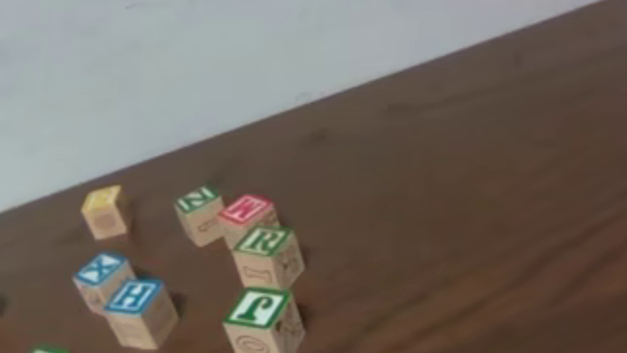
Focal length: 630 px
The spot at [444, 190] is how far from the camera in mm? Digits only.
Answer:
445
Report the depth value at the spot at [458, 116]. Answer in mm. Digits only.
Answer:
531
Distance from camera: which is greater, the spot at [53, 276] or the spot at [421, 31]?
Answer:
spot at [421, 31]
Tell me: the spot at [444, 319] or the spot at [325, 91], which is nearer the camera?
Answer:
spot at [444, 319]
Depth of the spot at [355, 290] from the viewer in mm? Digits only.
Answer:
374
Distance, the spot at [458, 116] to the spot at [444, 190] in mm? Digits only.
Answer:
105
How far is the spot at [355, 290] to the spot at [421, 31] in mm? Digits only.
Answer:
331
